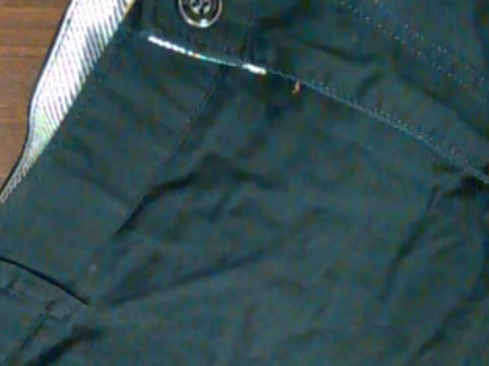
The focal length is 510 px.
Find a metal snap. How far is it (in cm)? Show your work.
Position in the image: (199, 0)
Edges: (179, 3), (221, 3)
Apparent size = 221 - 179 = 42 px
Physical size ≈ 1.5 cm
Distance from the camera = focal length × physical size / apparent size = 510 × 1.5 / 42 = 18.2 cm
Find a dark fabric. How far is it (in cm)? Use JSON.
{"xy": [371, 234], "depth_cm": 22.1}
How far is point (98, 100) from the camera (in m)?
0.178
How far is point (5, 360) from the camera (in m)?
0.211
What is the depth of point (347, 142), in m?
0.204
